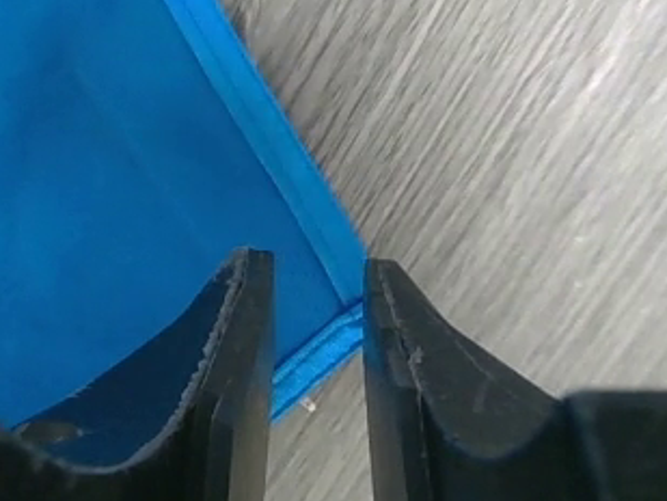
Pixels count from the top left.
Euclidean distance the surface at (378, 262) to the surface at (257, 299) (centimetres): 2.3
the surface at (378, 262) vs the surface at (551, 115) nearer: surface at (378, 262)
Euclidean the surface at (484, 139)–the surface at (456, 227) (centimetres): 2.0
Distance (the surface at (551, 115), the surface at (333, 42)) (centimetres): 4.7
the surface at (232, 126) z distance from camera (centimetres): 17.2
